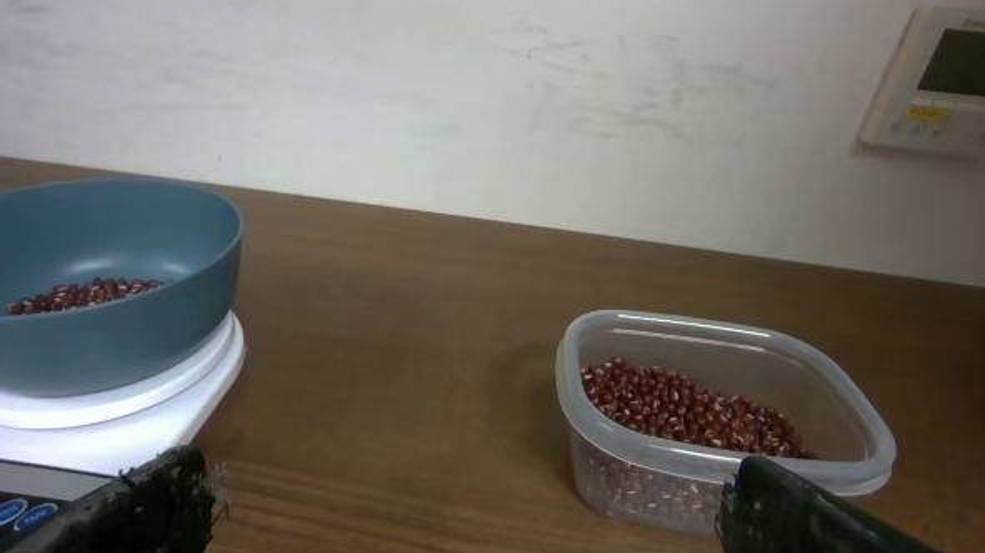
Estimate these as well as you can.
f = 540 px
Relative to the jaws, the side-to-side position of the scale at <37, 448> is 219 mm to the left.
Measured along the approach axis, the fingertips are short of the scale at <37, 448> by 134 mm.
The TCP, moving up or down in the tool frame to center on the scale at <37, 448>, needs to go 116 mm down.
